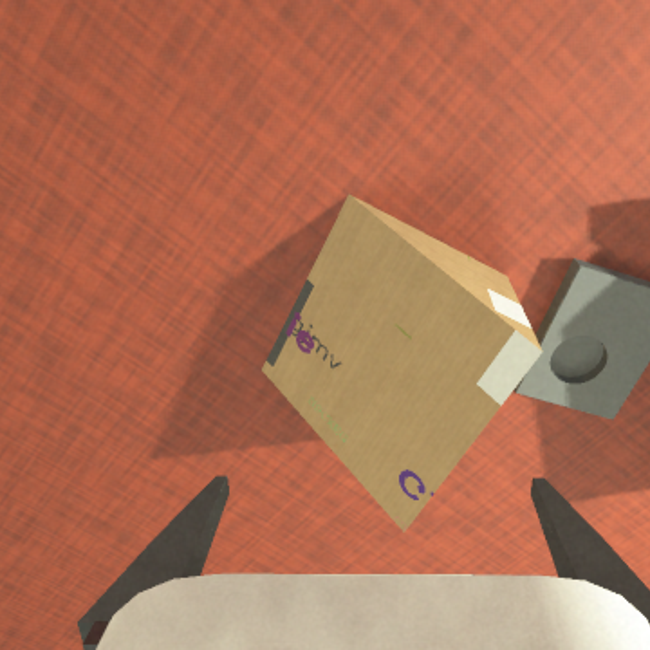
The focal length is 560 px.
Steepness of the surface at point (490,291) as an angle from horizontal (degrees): 90 degrees
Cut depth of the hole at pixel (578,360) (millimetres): 6 millimeters
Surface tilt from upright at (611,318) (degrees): 90 degrees
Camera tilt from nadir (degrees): 28 degrees
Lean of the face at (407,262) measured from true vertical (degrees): 50 degrees
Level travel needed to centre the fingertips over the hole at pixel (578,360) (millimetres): 89 millimeters
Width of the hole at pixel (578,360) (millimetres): 26 millimeters
